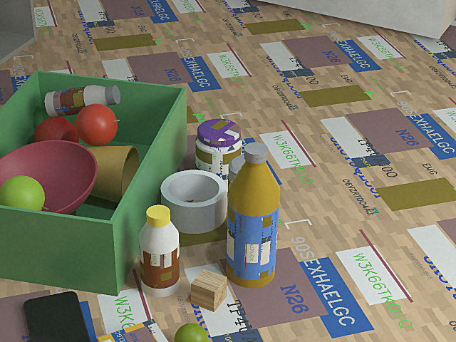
Which sits further from the lens, the jar near <217, 146> or the bottle near <252, 220>? -> jar
Along the viewing direction, how far away is the point at <63, 281> in mm? Digits only. -> 1096
Estimate how far from the lens the point at <131, 206> is. Report lengths in mm. Digits only. -> 1101
Q: distance between the bottle near <252, 220> and the jar near <217, 146> in mm? Digits only. -> 225
what depth is the point at <167, 157> at
Report lengths in mm. Digits only. -> 1267
